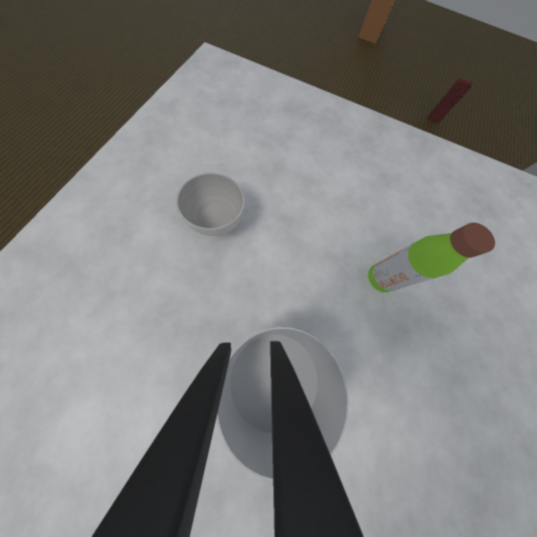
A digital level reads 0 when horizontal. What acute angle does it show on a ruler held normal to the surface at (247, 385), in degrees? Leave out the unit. 90
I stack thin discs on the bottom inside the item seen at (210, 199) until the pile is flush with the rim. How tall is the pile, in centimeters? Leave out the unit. 4.4
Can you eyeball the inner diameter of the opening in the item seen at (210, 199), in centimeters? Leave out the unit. 8.6
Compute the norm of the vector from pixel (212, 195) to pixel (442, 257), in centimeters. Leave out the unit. 30.4
